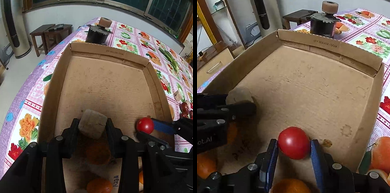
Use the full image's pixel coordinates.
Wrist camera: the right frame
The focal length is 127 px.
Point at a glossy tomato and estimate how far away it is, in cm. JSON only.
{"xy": [294, 142], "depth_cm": 10.8}
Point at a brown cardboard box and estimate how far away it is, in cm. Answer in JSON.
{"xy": [377, 100], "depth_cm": 11.8}
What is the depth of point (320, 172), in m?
0.076
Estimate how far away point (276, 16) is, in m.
1.457
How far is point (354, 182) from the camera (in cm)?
6.6
